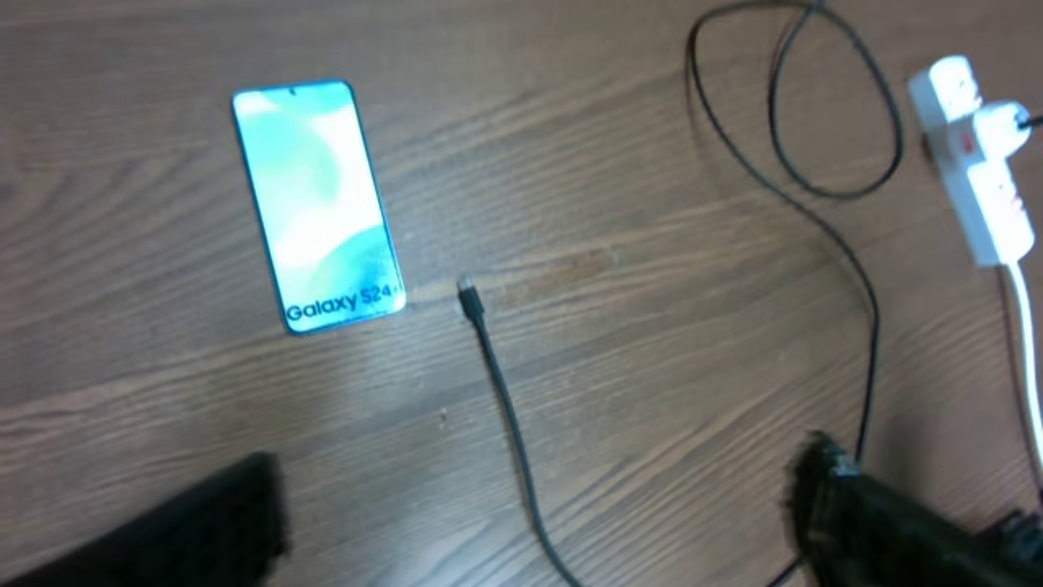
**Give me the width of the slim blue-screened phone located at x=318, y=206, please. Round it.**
~3 inches

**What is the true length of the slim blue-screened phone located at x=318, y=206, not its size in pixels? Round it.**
~6 inches

